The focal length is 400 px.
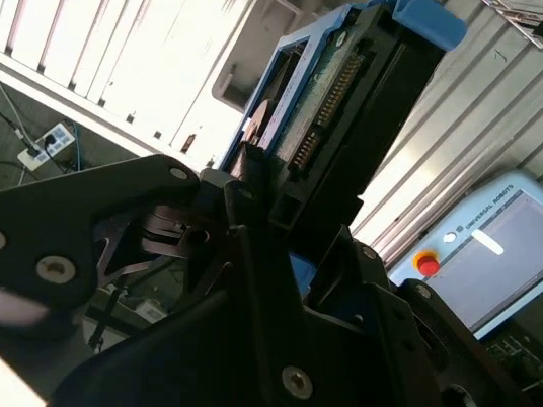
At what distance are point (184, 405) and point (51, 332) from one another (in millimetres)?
25

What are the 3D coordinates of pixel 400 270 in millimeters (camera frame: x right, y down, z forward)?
(194, 102, 609)

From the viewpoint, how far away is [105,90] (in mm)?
508

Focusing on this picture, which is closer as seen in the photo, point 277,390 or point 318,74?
point 277,390

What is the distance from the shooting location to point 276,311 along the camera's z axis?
0.08 meters

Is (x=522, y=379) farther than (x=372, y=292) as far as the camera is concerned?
Yes

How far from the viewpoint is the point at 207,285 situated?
0.10 metres

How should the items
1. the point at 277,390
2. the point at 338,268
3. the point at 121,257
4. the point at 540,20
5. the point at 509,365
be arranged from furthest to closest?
1. the point at 509,365
2. the point at 540,20
3. the point at 338,268
4. the point at 121,257
5. the point at 277,390

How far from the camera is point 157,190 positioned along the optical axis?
0.326 ft

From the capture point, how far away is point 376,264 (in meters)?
0.12

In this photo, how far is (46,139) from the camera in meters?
1.40

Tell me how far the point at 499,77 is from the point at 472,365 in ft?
1.65

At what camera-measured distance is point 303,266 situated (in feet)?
0.41

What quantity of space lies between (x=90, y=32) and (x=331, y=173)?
46.7 cm

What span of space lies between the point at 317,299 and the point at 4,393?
3.37 inches

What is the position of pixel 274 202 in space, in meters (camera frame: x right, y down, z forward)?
(0.001, 0.000, 0.121)

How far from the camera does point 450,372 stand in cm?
10.1
